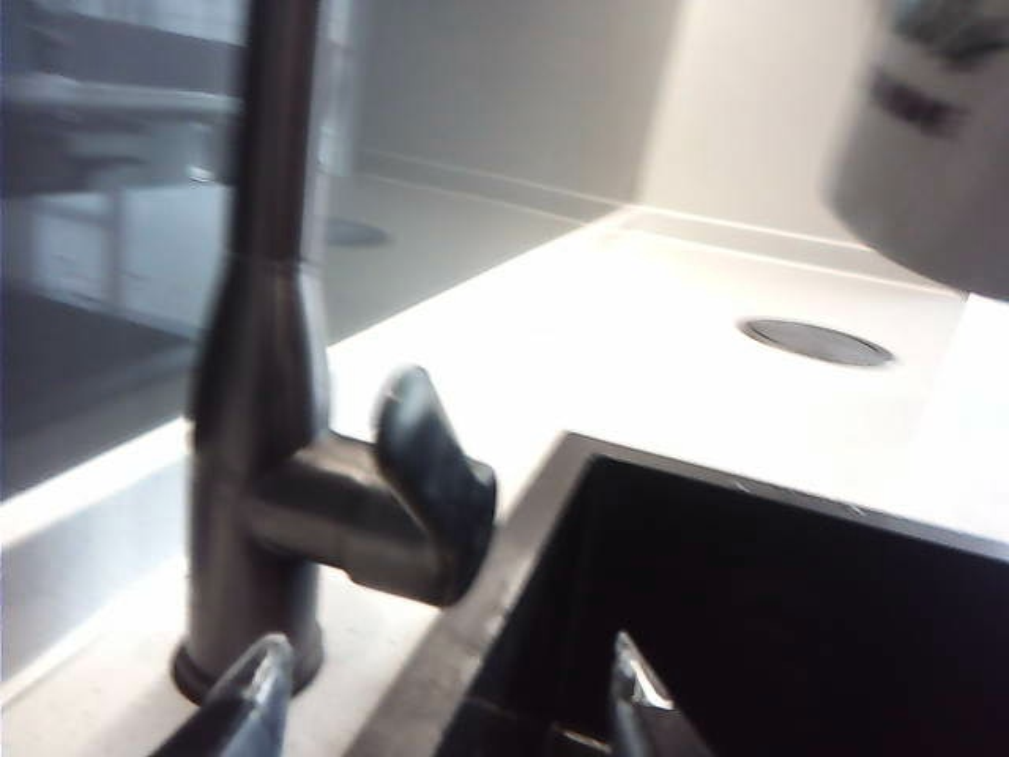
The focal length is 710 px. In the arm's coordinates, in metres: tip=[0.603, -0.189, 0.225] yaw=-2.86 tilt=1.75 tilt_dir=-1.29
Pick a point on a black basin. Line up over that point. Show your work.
Black basin: pixel (807, 623)
Spot straight below the gripper: below the image
Offset right in the image ≈ 0.192 m
Offset up in the image ≈ 0.278 m
Image right, in the arm's axes = (cos(yaw), sin(yaw)) = (cos(-2.86), sin(-2.86)) = (-0.961, -0.278)
Image up, in the arm's axes = (-sin(yaw), cos(yaw)) = (0.278, -0.961)
Move = offset right * image right + offset up * image up = 0.192 * (-0.961, -0.278) + 0.278 * (0.278, -0.961) = (-0.107, -0.321) m
New position = tip + move = (0.603, -0.189) + (-0.107, -0.321) = (0.496, -0.510) m
Distance to move = sqrt((-0.107)^2 + (-0.321)^2) = 0.338 m
Lined up before moving (within 0.02 m)? 0.338 >= 0.02, so no
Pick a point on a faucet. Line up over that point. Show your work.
Faucet: pixel (289, 495)
Spot straight below the gripper: below the image
Offset right in the image ≈ -0.053 m
Offset up in the image ≈ 0.104 m
Image right, in the arm's axes = (cos(yaw), sin(yaw)) = (cos(-2.86), sin(-2.86)) = (-0.961, -0.278)
Image up, in the arm's axes = (-sin(yaw), cos(yaw)) = (0.278, -0.961)
Move = offset right * image right + offset up * image up = -0.053 * (-0.961, -0.278) + 0.104 * (0.278, -0.961) = (0.080, -0.085) m
New position = tip + move = (0.603, -0.189) + (0.080, -0.085) = (0.683, -0.274) m
Distance to move = sqrt(0.080^2 + (-0.085)^2) = 0.117 m
Lined up before moving (within 0.02 m)? 0.117 >= 0.02, so no
